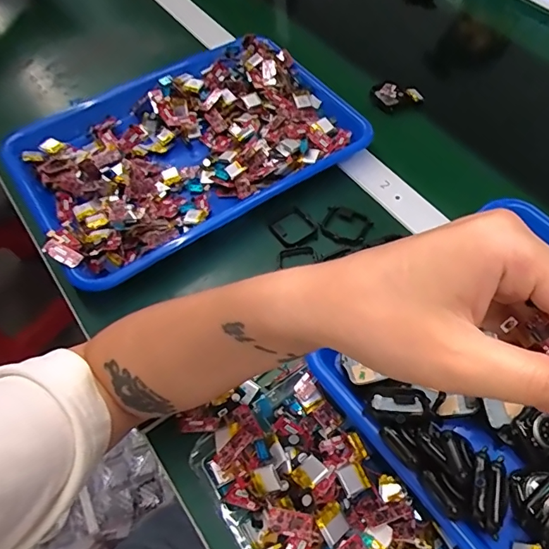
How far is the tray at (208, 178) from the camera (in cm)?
49.4
